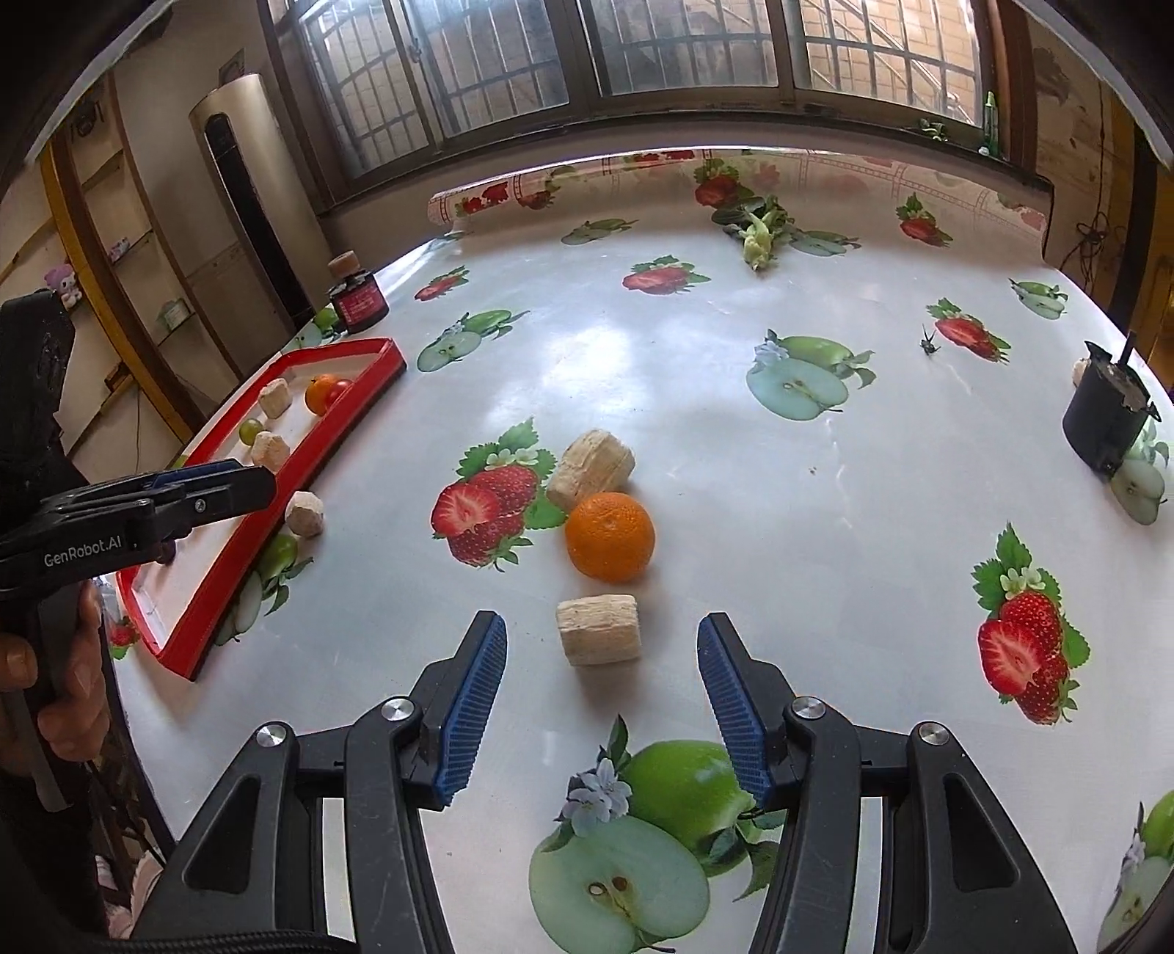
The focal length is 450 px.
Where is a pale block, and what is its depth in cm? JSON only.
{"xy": [591, 470], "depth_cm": 19.1}
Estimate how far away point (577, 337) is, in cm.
30.5
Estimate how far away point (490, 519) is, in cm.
21.4
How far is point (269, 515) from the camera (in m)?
0.23
